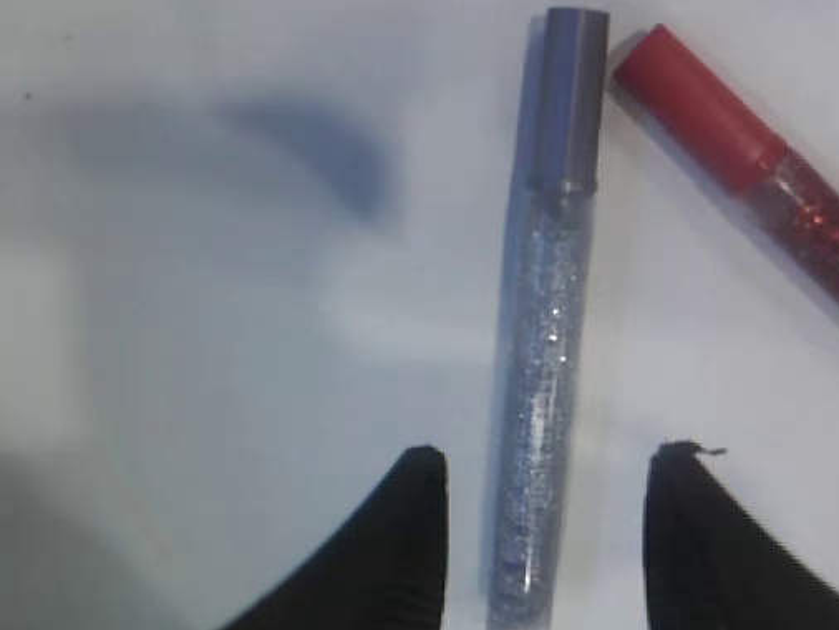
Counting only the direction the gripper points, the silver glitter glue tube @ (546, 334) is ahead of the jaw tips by 2 in.
